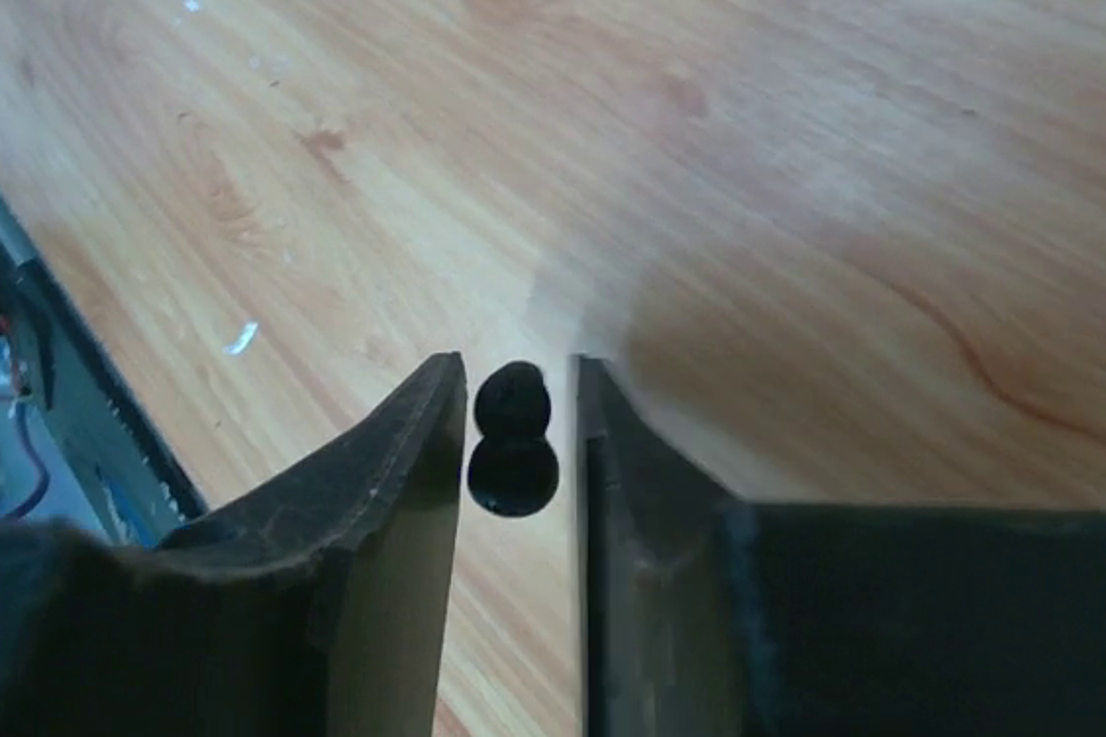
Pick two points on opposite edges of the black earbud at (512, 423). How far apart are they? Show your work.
True size ≈ 2.5 cm
Opposite edges: (512, 363), (512, 518)
Size in the image = 518 - 363 = 155 px
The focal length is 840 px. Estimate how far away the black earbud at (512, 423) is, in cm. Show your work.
Distance from the camera = focal length · true size / size in the image = 840 · 2.5 / 155 = 13.5 cm
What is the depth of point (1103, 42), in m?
0.087
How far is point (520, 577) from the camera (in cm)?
19.5
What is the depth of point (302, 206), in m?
0.225
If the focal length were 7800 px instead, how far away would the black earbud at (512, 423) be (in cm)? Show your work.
Distance from the camera = focal length · true size / size in the image = 7800 · 2.5 / 155 = 125.8 cm
